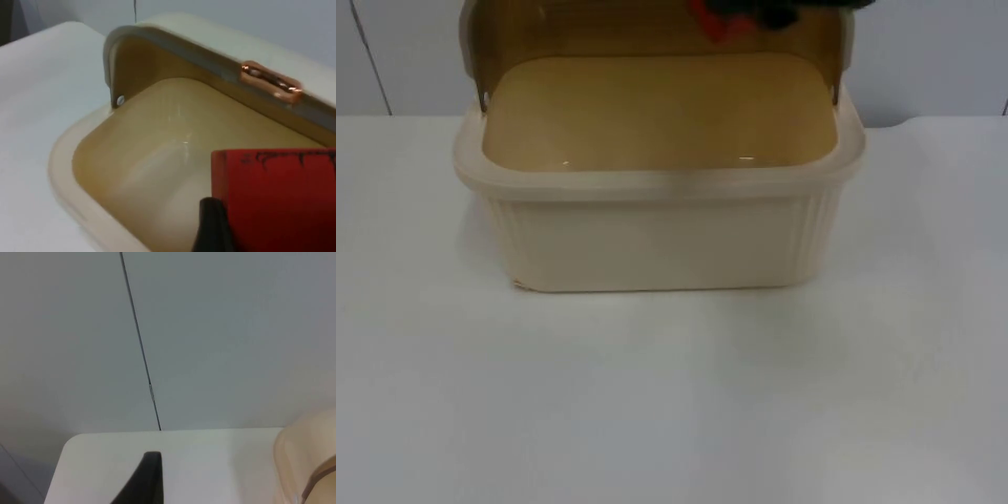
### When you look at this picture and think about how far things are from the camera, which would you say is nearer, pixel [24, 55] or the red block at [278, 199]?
That would be the red block at [278, 199].

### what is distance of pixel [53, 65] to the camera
Depth: 63.4 cm.

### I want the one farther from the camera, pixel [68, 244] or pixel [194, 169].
Pixel [194, 169], it's more distant.

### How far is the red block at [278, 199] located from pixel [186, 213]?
It comes to 32.9 cm.

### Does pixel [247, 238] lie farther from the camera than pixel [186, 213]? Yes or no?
No

